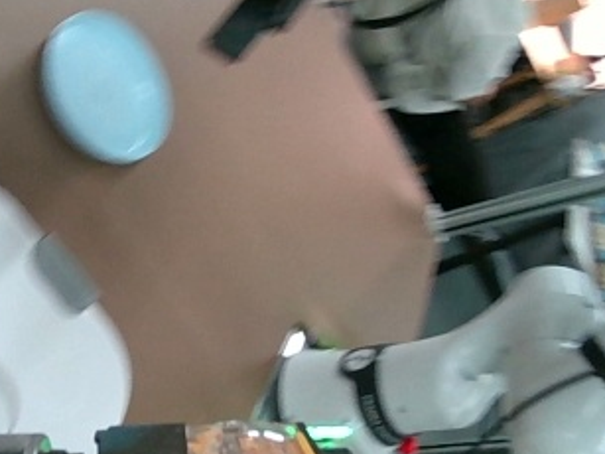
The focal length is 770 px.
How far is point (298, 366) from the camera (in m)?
1.08
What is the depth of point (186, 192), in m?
1.02
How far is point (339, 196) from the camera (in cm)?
135.7
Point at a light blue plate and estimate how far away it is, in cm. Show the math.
Location: (105, 83)
Edge pixels: (71, 19), (141, 158)
Size in pixels = √((141 − 71)² + (158 − 19)²) = 156 px
Real size ≈ 18.8 cm
Distance = focal length × real size ÷ size in pixels = 770 × 18.8 ÷ 156 = 92.8 cm
